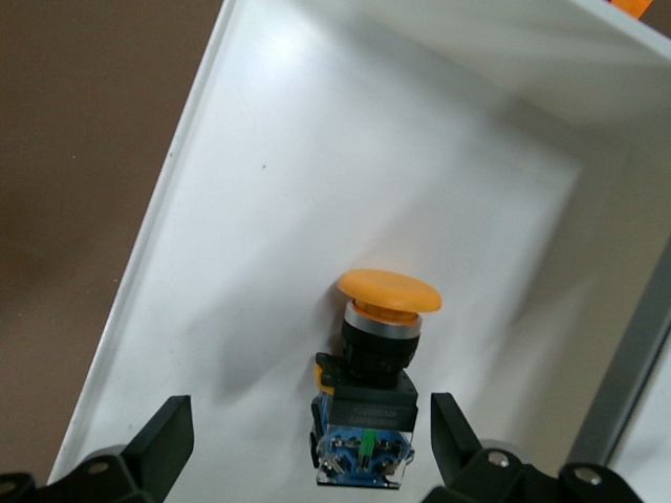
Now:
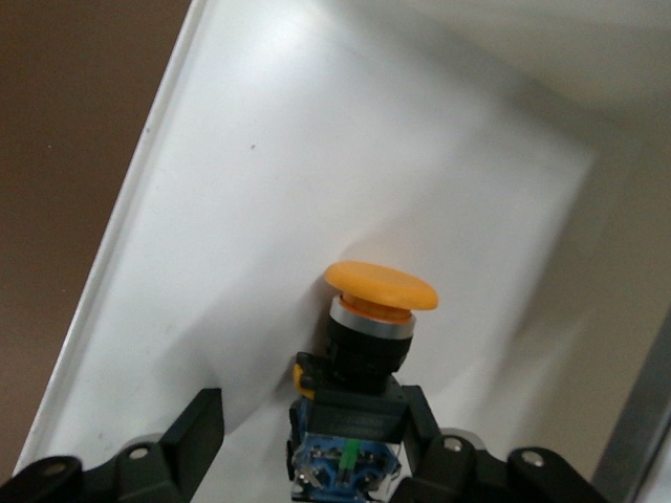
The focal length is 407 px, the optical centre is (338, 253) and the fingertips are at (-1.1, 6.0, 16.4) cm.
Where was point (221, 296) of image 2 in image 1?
[238, 299]
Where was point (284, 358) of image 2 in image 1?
[304, 358]
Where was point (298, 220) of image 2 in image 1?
[306, 231]
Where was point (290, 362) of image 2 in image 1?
[310, 361]
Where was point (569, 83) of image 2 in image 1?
[554, 103]
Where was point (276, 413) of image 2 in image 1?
[298, 406]
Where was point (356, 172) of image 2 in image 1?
[359, 187]
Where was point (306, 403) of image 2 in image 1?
[326, 398]
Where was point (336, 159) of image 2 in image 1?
[340, 176]
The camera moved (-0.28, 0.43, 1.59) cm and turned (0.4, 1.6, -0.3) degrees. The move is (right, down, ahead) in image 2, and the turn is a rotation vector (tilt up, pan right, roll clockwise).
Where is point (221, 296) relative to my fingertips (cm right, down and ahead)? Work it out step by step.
In image 1: (238, 299)
Lens distortion: small
With the camera's turn undone = (238, 299) rotated by (-0.4, -1.6, 0.3) degrees = (226, 302)
Shift in y = 302 - 296 = 6 px, too small to triangulate
Estimated depth: about 15.0 cm
Right of the camera = (x - centre x) * depth / focal length = (221 - 338) * 15.0 / 407 = -4.3 cm
Down from the camera = (y - centre y) * depth / focal length = (296 - 253) * 15.0 / 407 = 1.6 cm
Offset = (right, down, depth) - fingertips = (-4.3, 1.6, 15.0) - (-1.1, 6.0, 16.4) = (-3.2, -4.4, -1.4) cm
Between the fingers? no
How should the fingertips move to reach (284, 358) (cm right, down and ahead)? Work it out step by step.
In image 1: (304, 358)
Lens distortion: small
With the camera's turn undone = (304, 358) rotated by (-0.4, -1.6, 0.3) degrees = (292, 361)
Shift in x = 292 - 284 = 8 px, too small to triangulate
Estimated depth: about 15.8 cm
Right of the camera = (x - centre x) * depth / focal length = (284 - 338) * 15.8 / 407 = -2.1 cm
Down from the camera = (y - centre y) * depth / focal length = (358 - 253) * 15.8 / 407 = 4.1 cm
Offset = (right, down, depth) - fingertips = (-2.1, 4.1, 15.8) - (-1.1, 6.0, 16.4) = (-1.0, -1.9, -0.6) cm
Between the fingers? no
